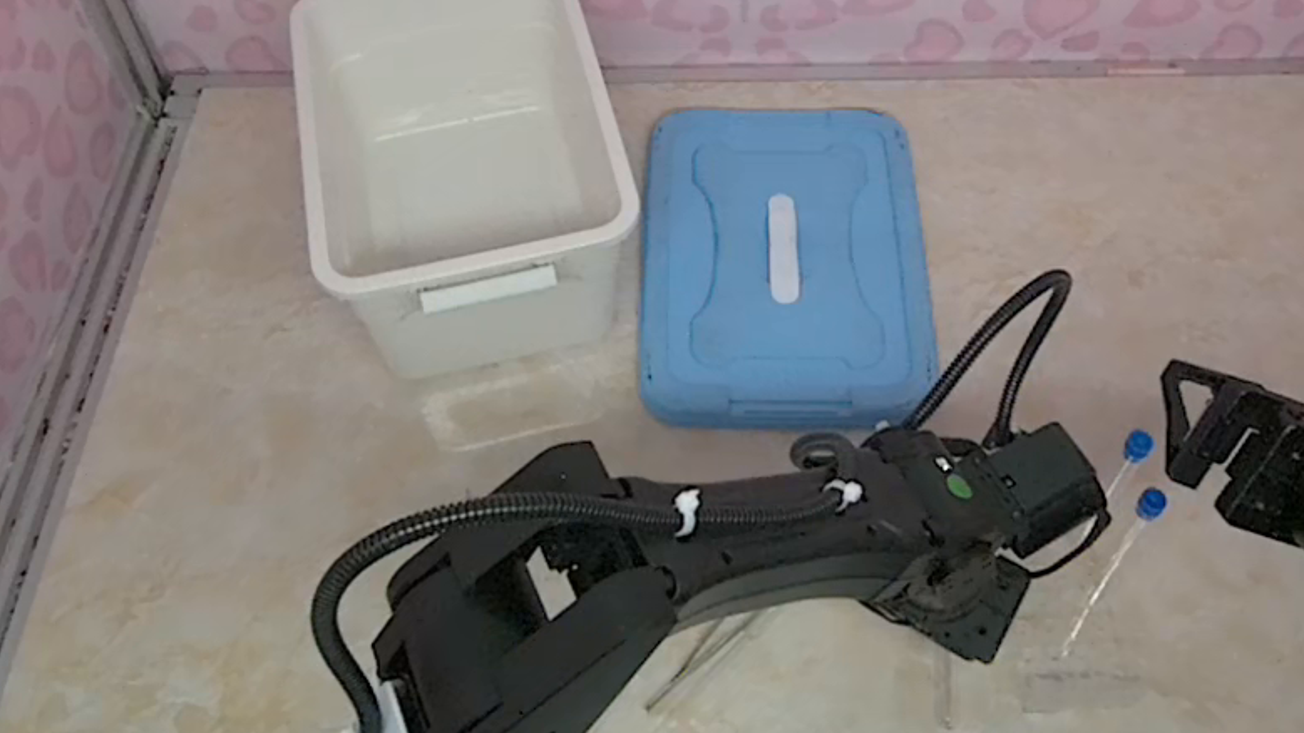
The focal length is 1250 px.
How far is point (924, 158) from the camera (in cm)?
116.6
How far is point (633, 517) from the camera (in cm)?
53.0
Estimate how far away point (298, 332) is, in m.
1.05
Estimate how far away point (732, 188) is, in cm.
113.1
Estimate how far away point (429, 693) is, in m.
0.52
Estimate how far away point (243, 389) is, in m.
1.02
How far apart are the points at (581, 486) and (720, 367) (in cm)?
48.5
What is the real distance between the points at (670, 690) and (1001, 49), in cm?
70.0
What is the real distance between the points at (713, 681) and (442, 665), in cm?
39.2
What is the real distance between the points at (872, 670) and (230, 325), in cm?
59.0
